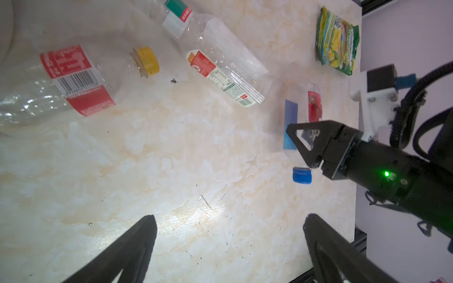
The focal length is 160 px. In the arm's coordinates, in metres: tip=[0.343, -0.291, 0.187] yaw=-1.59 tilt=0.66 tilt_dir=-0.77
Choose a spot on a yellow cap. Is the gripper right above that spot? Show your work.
Yellow cap: pixel (150, 61)
Where the gripper would land: (174, 170)
Gap right in the image ≈ -0.037 m
Gap up in the image ≈ 0.132 m
Image right, in the arm's axes = (cos(yaw), sin(yaw)) = (cos(-1.59), sin(-1.59)) = (-0.019, -1.000)
Image up, in the arm's axes = (-sin(yaw), cos(yaw)) = (1.000, -0.019)
Move = gap right × image right + gap up × image up = -0.037 × (-0.019, -1.000) + 0.132 × (1.000, -0.019) = (0.133, 0.034) m
Target = tip + move = (0.343, -0.291) + (0.133, 0.034) = (0.476, -0.257) m
Length of the move = √(0.133² + 0.034²) = 0.137 m
Lined up (within 0.02 m)? 0.137 ≥ 0.02, so no
